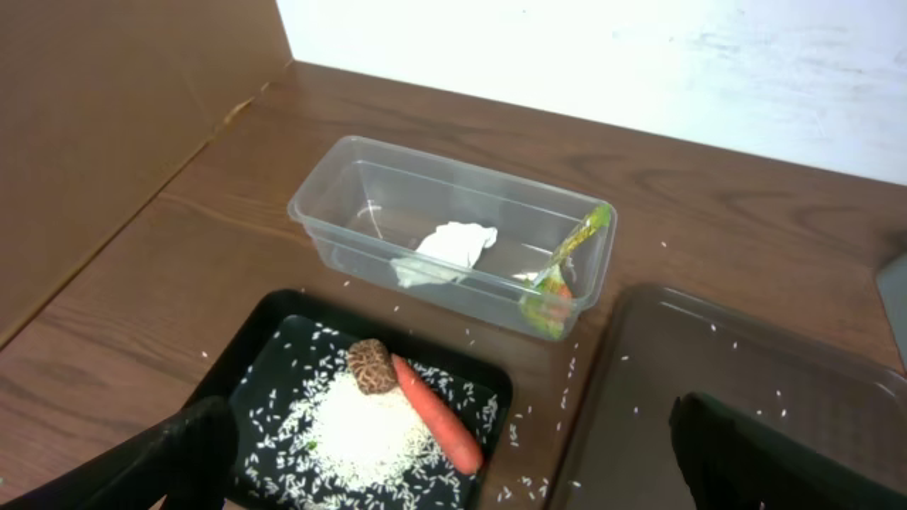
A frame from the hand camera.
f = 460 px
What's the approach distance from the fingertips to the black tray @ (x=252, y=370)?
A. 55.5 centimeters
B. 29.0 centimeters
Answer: B
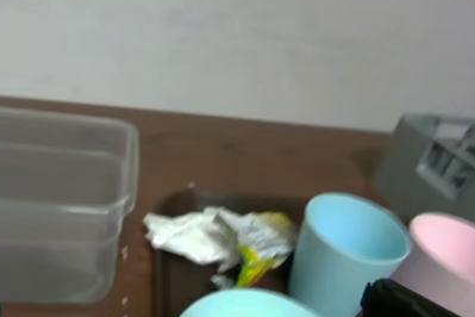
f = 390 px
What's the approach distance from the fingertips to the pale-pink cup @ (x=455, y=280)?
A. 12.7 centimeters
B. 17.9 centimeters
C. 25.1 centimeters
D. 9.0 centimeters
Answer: A
